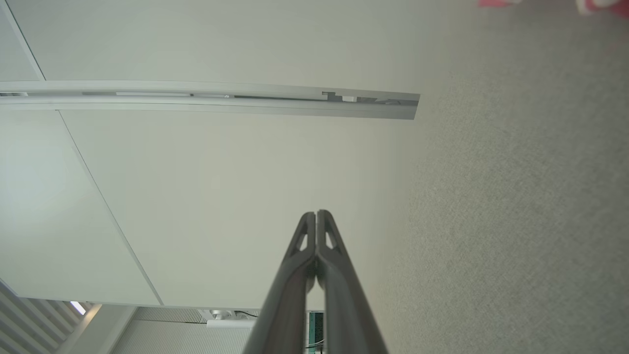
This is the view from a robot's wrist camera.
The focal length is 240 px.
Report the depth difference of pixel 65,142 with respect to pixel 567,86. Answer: It's 60.0 centimetres farther away.
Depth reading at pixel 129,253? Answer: Estimated at 96.1 centimetres.
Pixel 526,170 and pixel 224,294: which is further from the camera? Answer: Pixel 224,294 is the more distant one.
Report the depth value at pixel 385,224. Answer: Maybe 85.9 centimetres.
